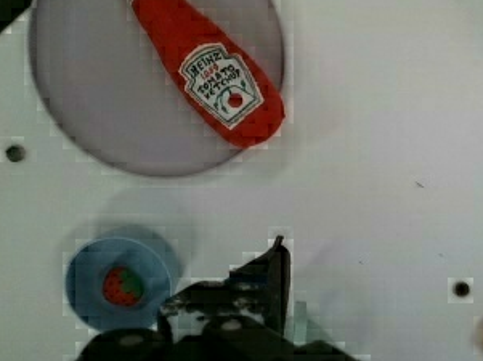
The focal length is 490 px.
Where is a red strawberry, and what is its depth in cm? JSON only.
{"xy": [124, 289], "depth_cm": 49.6}
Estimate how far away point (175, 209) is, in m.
0.506
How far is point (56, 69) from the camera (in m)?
0.499
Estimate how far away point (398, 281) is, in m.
0.490
